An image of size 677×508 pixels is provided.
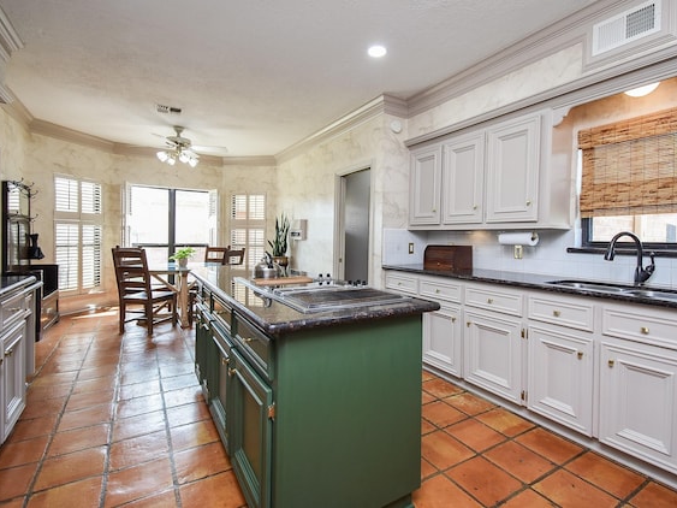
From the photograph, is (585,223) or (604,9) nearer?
(604,9)

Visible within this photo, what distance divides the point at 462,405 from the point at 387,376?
1.43m

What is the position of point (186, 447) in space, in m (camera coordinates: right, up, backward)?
(-0.86, -1.10, -2.12)

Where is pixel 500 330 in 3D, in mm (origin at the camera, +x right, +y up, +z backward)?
(1129, -530, -2496)

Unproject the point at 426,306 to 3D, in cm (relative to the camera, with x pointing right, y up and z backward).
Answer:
(38, -22, -154)

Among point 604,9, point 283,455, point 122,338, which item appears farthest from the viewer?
point 122,338

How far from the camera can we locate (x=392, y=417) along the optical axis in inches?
59.0

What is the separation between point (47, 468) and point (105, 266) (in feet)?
14.9

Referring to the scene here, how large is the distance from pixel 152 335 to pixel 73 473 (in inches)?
102

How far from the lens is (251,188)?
6.72m

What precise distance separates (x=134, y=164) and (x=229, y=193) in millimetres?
1527

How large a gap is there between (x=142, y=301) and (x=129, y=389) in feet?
5.49

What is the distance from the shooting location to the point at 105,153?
579 centimetres

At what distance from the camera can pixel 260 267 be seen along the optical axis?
8.14 feet

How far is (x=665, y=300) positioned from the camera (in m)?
1.69

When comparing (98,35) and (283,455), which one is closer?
(283,455)

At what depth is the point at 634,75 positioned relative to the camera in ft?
6.68

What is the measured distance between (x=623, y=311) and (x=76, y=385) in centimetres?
378

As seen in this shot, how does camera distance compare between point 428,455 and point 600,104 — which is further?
point 600,104

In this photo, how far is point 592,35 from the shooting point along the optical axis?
2283 mm

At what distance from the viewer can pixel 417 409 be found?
1565mm

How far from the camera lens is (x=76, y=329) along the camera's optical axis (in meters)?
4.57

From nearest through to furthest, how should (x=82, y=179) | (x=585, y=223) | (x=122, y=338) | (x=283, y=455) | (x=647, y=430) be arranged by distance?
(x=283, y=455) → (x=647, y=430) → (x=585, y=223) → (x=122, y=338) → (x=82, y=179)
